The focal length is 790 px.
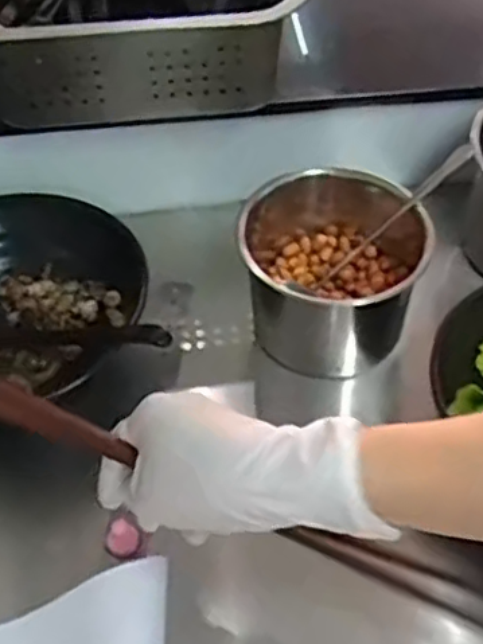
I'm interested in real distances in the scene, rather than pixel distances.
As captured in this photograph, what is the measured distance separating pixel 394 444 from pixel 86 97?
367 millimetres

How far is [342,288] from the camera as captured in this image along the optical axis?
0.61m

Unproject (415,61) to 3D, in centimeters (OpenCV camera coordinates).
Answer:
(29.9, -44.9, 131.4)

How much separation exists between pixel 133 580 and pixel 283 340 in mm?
206

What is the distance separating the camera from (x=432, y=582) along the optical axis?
411mm

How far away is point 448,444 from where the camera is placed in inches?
13.17

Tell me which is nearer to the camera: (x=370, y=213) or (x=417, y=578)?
(x=417, y=578)

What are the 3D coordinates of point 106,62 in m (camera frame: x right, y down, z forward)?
(-0.094, -0.181, 0.546)

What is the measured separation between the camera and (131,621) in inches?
18.13

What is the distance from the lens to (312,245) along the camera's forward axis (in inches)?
24.42

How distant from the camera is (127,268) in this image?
0.59 meters

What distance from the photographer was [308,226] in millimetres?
632

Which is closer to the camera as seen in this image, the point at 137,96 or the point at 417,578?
the point at 417,578

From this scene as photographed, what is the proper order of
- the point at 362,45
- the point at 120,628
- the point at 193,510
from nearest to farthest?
the point at 193,510 < the point at 120,628 < the point at 362,45

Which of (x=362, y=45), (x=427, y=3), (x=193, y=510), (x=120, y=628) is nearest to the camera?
(x=193, y=510)

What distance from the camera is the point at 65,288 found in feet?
1.98

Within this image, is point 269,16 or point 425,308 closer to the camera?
point 269,16

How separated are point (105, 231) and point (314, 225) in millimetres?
166

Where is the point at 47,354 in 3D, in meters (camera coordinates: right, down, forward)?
(-0.138, 0.022, 0.581)

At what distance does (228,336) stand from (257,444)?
25.7cm

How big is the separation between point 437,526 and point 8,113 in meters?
0.43

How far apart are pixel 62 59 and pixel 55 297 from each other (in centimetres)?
17.4

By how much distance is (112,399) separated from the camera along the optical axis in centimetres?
58.4
